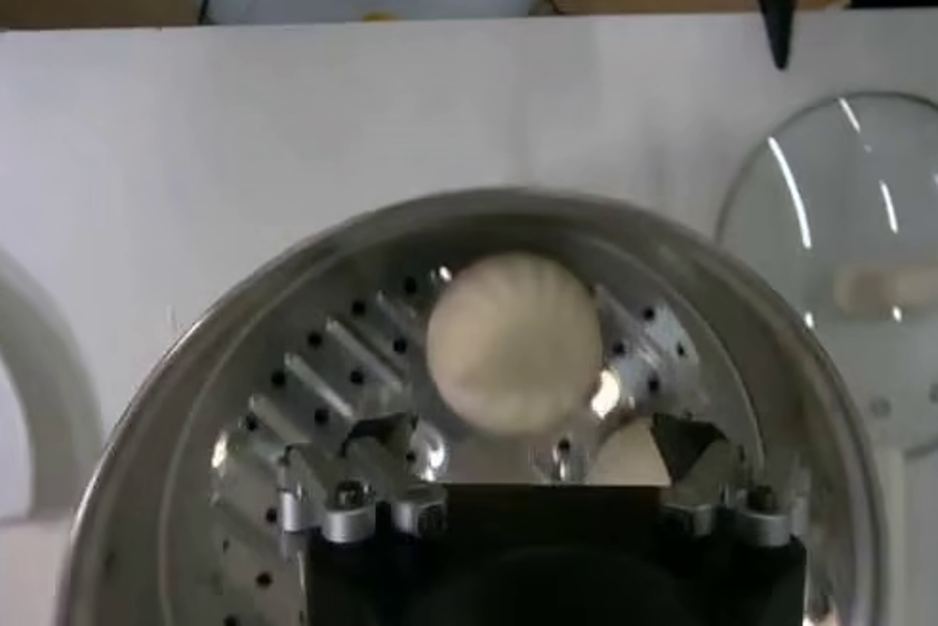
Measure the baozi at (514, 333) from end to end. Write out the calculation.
True size ≈ 7.6 cm
Opposite edges: (514, 252), (514, 436)
Apparent size = 436 − 252 = 184 px
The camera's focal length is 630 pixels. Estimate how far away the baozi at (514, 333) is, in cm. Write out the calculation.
Depth = focal length × true size ÷ apparent size = 630 × 7.6 ÷ 184 = 26.0 cm
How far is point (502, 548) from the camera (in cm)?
14.1
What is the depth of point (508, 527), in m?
0.15
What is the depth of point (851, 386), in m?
0.48
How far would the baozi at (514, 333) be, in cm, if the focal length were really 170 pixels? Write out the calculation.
Depth = focal length × true size ÷ apparent size = 170 × 7.6 ÷ 184 = 7.0 cm
